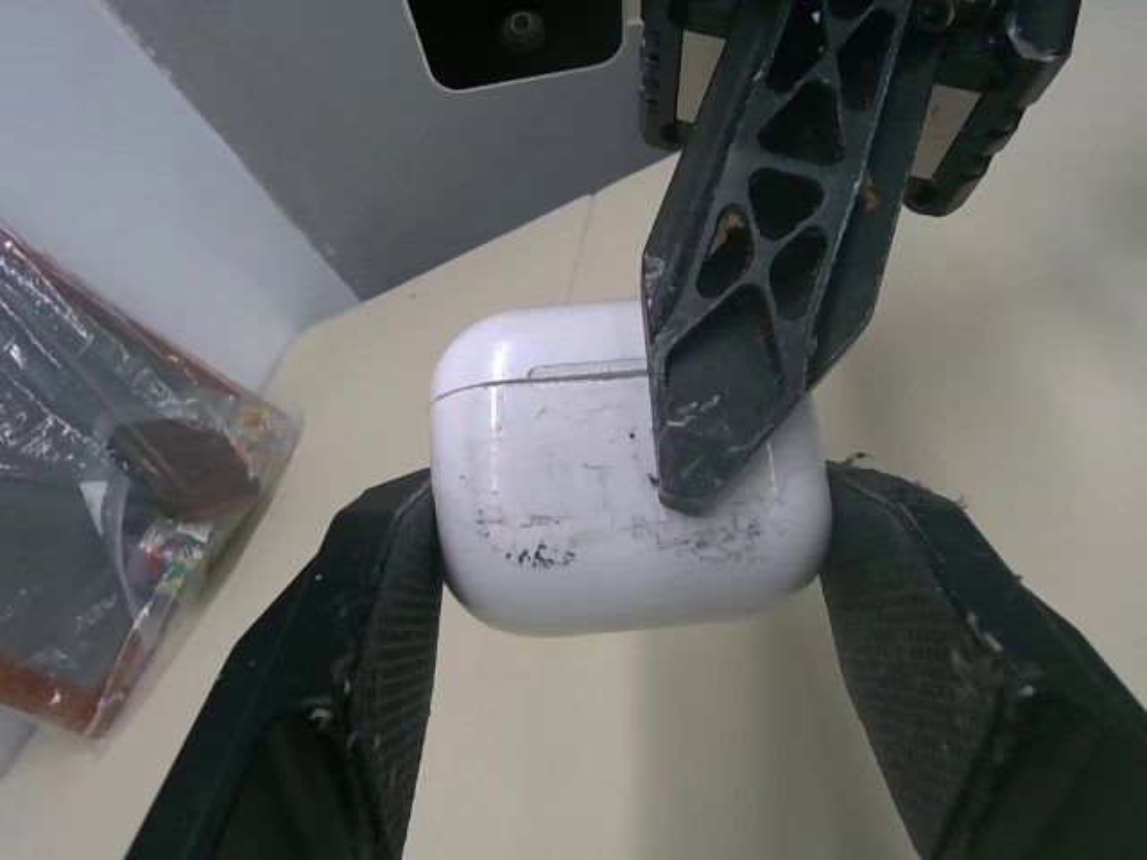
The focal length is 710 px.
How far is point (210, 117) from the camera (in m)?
0.787
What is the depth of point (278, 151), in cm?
80.9
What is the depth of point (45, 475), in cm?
44.3
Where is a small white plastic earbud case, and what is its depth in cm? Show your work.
Location: (563, 545)
Opposite edges: (611, 303), (644, 627)
Apparent size = √((644 − 611)² + (627 − 303)²) = 326 px
Real size ≈ 4.3 cm
Distance = focal length × real size ÷ apparent size = 710 × 4.3 ÷ 326 = 9.4 cm
